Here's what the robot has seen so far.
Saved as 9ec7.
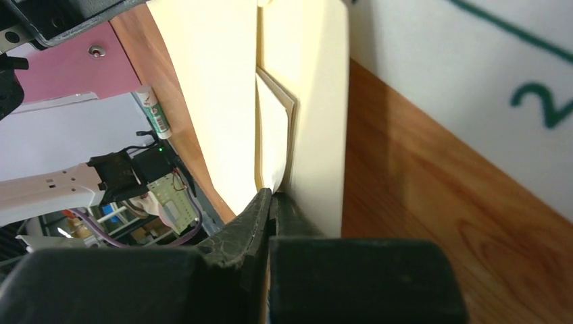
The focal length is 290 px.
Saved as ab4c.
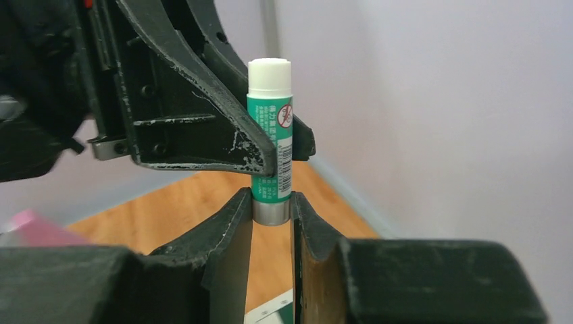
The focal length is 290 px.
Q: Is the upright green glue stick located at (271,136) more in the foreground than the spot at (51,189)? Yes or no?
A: Yes
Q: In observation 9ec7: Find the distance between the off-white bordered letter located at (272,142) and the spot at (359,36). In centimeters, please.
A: Approx. 5.9 cm
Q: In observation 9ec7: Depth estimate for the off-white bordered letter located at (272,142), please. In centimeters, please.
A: Approx. 11.2 cm
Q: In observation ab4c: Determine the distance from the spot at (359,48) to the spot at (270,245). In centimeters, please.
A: Approx. 41.4 cm
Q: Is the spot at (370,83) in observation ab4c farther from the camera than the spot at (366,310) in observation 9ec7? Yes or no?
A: Yes
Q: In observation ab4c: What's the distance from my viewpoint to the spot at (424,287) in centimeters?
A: Approx. 3.0 cm
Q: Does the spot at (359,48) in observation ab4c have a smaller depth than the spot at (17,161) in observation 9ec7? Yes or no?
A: Yes
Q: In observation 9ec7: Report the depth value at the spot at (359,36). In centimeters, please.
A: Approx. 5.9 cm
